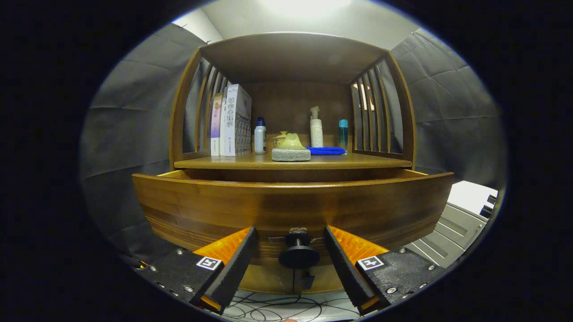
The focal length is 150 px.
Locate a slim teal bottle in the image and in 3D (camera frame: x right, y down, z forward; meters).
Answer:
(342,133), at (0.185, -0.138, 0.486)

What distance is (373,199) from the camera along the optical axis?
0.142m

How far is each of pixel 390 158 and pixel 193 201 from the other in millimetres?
409

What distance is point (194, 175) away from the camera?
277 millimetres

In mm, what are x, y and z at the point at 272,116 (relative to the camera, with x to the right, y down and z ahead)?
(-73, -232, 560)

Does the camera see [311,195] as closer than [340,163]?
Yes

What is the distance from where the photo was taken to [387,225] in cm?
14.9

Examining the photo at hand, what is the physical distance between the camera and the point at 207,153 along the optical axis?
0.396m

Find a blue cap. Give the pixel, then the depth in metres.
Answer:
(261,121), 0.450 metres

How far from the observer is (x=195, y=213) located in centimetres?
14.3

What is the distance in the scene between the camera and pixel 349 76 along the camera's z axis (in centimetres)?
43.6

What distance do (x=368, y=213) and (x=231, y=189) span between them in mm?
154

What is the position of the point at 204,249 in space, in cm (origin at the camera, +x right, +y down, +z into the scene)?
(-6.9, 7.6, 8.3)

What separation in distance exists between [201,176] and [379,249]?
344 mm

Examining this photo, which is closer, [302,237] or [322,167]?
[302,237]

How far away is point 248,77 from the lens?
18.58 inches

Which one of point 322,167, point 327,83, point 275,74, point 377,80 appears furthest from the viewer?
point 327,83

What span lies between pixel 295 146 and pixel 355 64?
0.423 metres

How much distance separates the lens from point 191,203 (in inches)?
5.56
